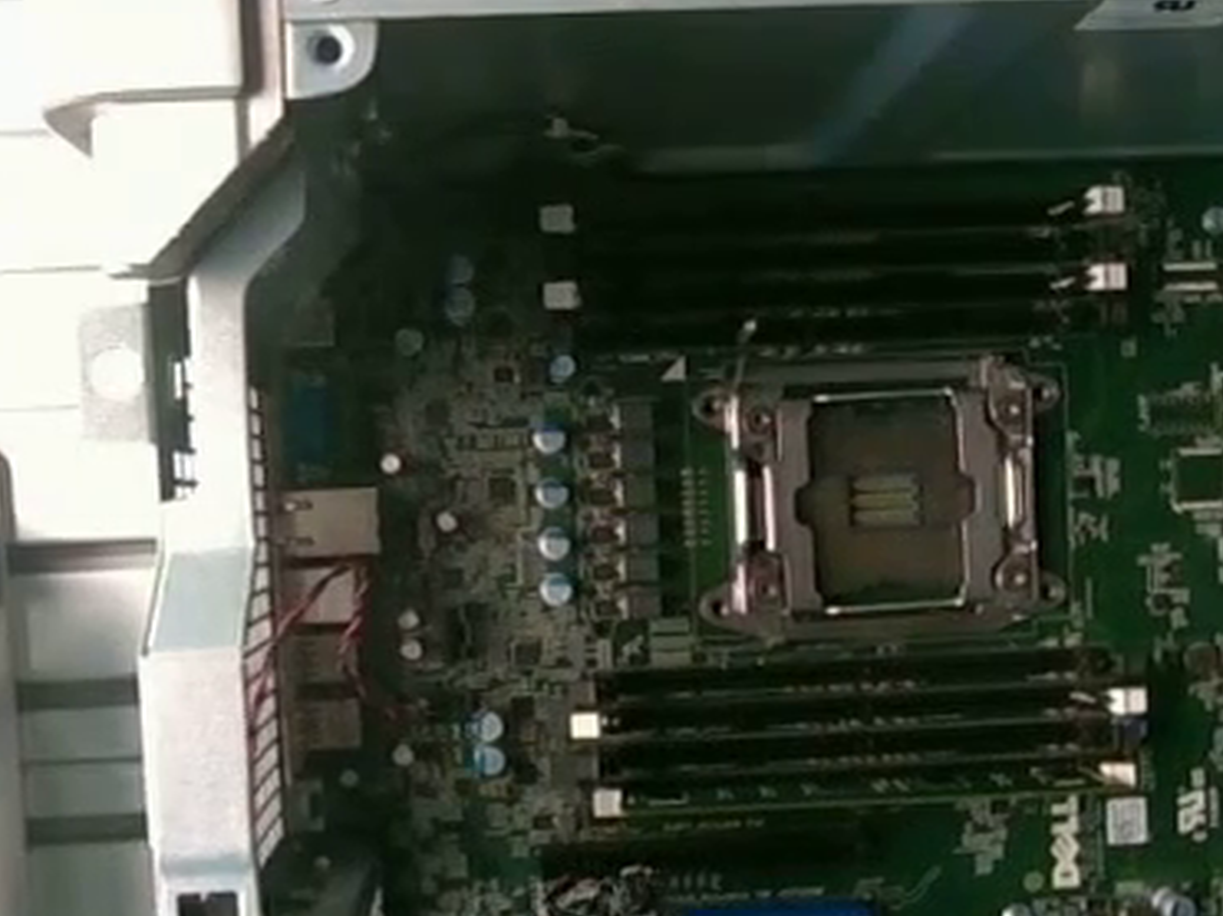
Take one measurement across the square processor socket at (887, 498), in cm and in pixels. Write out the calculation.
Physical span ~ 8.4 cm
Edges: (733, 504), (1033, 494)
Span in pixels = sqrt((1033 - 733)**2 + (504 - 494)**2) = 300 px
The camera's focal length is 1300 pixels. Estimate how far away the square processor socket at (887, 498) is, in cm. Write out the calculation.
Distance from the camera = focal length * physical span / span in pixels = 1300 * 8.4 / 300 = 36.4 cm
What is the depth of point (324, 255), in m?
0.282
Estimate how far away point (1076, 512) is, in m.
0.364
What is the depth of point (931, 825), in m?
0.366
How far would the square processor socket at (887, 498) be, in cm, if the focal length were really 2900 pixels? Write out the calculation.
Distance from the camera = focal length * physical span / span in pixels = 2900 * 8.4 / 300 = 81.2 cm
